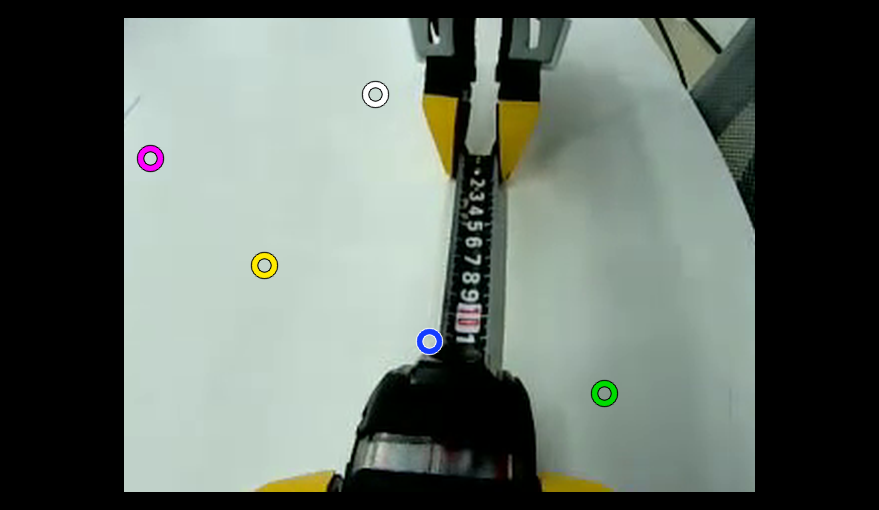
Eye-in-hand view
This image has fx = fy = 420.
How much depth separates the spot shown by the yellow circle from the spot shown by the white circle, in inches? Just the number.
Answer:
3.5
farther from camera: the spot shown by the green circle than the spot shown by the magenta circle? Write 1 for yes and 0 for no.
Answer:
0
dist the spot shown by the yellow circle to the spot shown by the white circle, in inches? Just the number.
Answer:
6.5
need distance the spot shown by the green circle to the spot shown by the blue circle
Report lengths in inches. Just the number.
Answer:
3.3
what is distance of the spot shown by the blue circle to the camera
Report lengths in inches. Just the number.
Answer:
7.6
